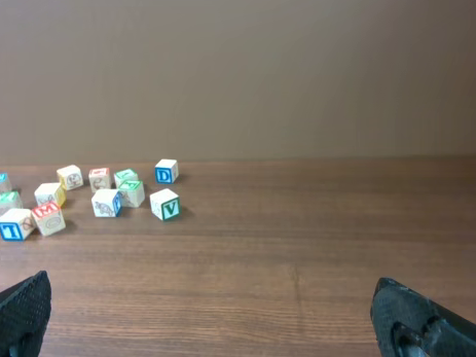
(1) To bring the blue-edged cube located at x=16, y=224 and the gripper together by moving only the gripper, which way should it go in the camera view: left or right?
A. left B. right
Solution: A. left
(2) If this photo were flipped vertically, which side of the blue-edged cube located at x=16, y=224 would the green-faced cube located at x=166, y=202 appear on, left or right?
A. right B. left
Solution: A. right
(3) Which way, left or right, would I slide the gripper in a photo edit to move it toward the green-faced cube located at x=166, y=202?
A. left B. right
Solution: A. left
